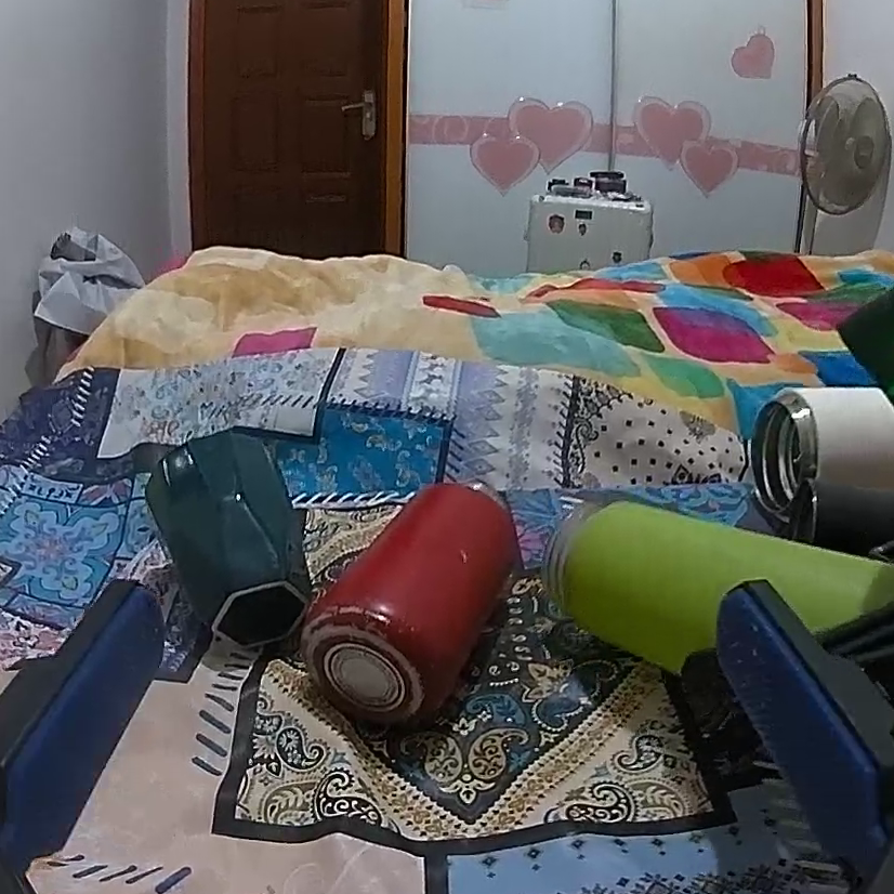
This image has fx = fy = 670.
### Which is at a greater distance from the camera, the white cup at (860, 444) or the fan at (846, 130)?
fan

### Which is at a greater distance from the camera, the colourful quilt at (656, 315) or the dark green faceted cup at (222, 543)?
colourful quilt

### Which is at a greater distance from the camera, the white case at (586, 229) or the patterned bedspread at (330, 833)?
white case

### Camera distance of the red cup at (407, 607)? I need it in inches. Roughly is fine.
9

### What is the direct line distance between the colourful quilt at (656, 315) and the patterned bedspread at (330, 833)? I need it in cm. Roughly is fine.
80

